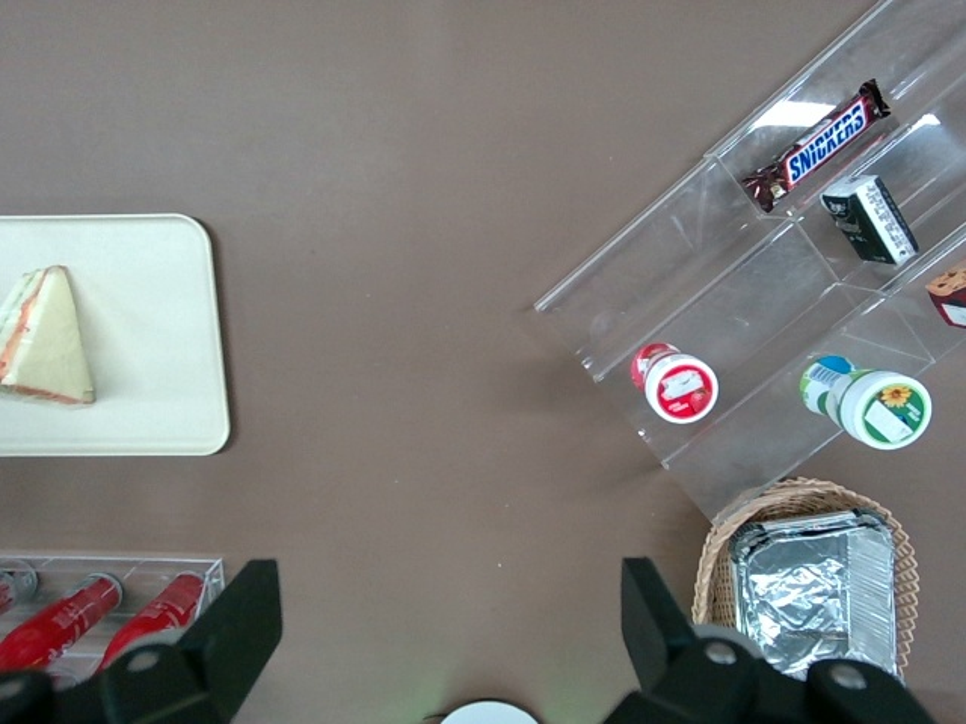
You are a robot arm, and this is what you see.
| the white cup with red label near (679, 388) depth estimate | 16.7 in. |
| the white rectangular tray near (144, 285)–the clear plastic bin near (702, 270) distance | 22.4 in. |
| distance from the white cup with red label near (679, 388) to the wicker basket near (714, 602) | 13.1 in. |
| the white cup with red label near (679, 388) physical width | 1.9 in. |
